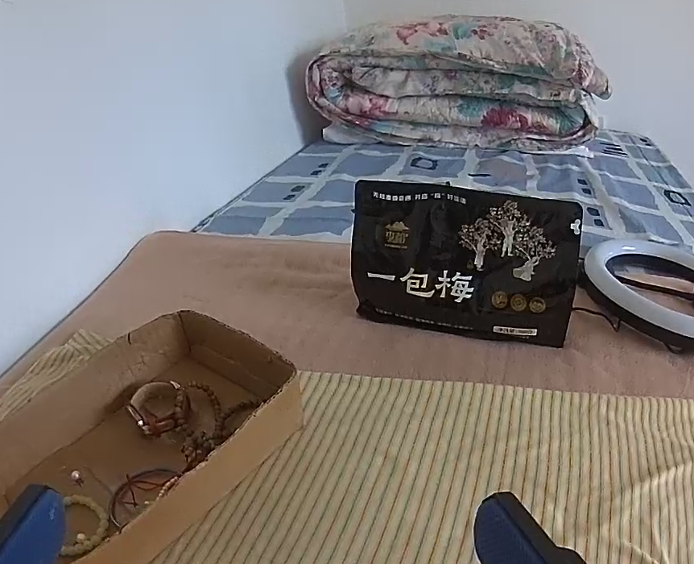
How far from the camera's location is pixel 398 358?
19.07 inches

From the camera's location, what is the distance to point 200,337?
1.532 ft

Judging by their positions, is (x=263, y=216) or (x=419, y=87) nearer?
(x=263, y=216)

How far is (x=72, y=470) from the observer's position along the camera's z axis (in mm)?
358

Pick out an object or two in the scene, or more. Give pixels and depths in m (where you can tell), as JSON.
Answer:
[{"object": "pale bead bracelet", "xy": [88, 528]}, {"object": "ring light", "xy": [668, 296]}, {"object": "black snack bag", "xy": [467, 272], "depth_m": 0.492}, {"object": "folded floral quilt", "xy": [459, 83], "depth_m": 1.108}, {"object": "shallow cardboard box", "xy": [254, 429], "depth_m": 0.345}, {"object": "striped yellow cloth", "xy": [423, 510], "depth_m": 0.329}]

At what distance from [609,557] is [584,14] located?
1.558m

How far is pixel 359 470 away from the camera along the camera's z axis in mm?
367

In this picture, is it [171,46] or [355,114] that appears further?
[355,114]

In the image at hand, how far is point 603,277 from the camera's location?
1.750ft

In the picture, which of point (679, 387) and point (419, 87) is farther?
point (419, 87)

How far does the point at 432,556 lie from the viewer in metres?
0.295

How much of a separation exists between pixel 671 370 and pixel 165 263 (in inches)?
26.42

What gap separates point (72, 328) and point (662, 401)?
0.676m

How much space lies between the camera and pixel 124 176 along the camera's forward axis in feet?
2.292

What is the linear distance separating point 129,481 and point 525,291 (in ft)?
1.323

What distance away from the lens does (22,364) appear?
0.501 m

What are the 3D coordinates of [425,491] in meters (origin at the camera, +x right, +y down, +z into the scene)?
(0.063, 0.153, 0.345)

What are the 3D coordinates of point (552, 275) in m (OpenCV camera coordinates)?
(0.202, -0.010, 0.458)
